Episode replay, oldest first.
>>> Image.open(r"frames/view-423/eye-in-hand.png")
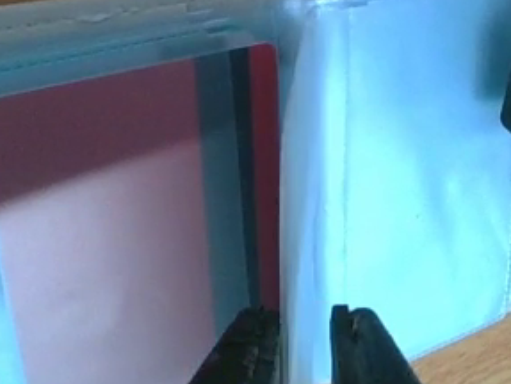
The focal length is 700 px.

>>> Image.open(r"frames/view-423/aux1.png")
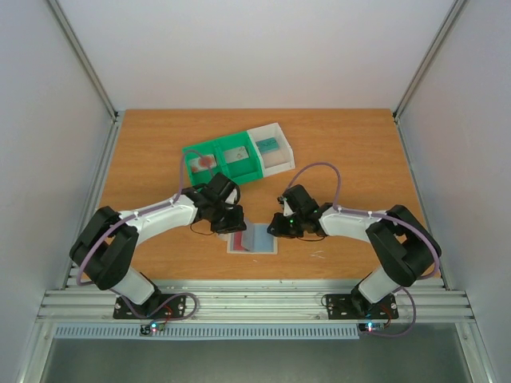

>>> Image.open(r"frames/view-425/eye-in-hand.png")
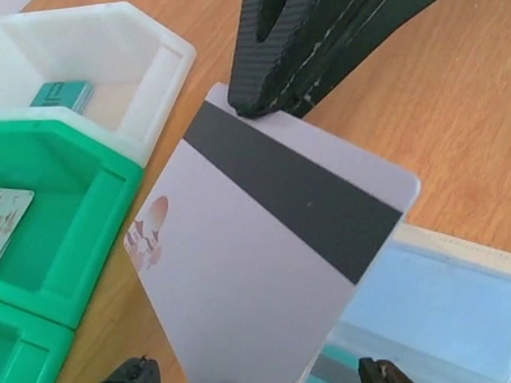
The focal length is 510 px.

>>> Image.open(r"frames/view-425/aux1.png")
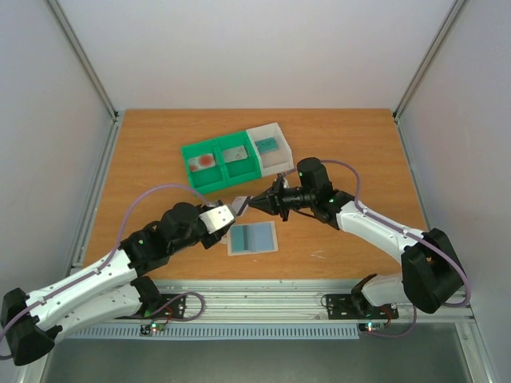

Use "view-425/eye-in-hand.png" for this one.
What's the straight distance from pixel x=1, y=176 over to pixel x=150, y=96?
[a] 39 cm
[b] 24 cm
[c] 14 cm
[c] 14 cm
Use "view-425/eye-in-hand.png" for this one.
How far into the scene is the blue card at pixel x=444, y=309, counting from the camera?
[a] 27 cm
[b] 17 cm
[a] 27 cm
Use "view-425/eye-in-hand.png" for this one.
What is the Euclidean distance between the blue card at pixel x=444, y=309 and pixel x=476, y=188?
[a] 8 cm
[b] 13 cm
[a] 8 cm
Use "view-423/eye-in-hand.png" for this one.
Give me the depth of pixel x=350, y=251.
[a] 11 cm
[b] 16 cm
[b] 16 cm
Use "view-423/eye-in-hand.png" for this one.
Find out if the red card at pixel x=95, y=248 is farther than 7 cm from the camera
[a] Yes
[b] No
[a] Yes
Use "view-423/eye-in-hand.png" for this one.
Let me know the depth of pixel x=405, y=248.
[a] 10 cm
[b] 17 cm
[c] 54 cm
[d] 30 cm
[b] 17 cm
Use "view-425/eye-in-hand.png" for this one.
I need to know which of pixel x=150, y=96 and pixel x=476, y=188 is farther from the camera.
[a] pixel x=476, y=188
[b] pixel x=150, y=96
[b] pixel x=150, y=96
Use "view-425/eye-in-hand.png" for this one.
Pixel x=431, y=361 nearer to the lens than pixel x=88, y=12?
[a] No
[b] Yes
[b] Yes
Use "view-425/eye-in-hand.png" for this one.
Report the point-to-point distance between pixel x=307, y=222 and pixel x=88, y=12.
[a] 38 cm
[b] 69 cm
[a] 38 cm
